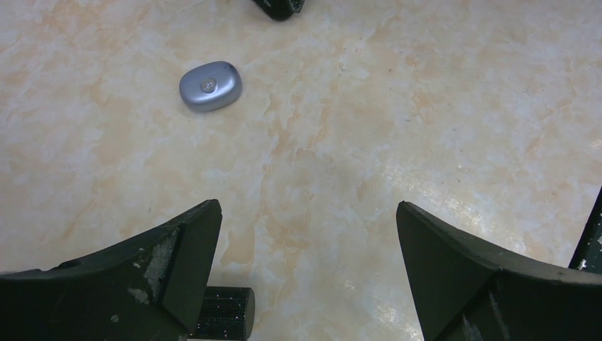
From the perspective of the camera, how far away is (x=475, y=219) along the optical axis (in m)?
0.273

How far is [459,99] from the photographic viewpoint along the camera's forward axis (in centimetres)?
31.2

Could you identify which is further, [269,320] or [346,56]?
[346,56]

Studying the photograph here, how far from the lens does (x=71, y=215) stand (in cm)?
29.8

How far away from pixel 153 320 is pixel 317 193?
211 mm

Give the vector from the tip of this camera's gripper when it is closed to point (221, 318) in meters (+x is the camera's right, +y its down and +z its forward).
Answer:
(-0.063, 0.091, 0.077)

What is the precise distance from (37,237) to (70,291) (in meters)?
0.322

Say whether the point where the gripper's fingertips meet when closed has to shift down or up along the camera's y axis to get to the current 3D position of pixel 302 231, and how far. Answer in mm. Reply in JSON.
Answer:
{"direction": "down", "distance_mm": 36}

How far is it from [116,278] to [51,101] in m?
0.380

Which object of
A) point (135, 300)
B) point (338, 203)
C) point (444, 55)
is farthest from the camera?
point (444, 55)

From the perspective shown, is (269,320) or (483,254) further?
(269,320)

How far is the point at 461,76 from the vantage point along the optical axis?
1.051ft

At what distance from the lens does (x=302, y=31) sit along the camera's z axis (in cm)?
35.2

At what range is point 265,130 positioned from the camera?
0.314 metres

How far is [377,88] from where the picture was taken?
0.322 metres

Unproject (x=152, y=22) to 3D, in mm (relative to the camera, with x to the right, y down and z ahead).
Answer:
(-188, -181, 372)

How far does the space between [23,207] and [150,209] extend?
5.23 inches

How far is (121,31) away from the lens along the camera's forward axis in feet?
1.215

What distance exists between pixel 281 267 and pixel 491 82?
282 mm

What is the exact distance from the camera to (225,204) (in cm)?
29.2

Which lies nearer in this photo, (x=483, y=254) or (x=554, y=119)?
(x=483, y=254)

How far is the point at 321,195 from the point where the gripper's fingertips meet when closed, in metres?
0.141

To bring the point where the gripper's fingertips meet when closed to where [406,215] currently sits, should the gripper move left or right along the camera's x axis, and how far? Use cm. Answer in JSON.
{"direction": "right", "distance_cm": 4.3}

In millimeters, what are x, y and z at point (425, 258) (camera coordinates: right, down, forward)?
(44, 32, 111)

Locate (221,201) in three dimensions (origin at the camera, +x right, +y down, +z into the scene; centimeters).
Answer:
(-8.0, 2.9, 29.3)

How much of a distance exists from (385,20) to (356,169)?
0.604 ft

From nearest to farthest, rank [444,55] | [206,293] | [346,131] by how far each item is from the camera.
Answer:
[206,293] < [346,131] < [444,55]
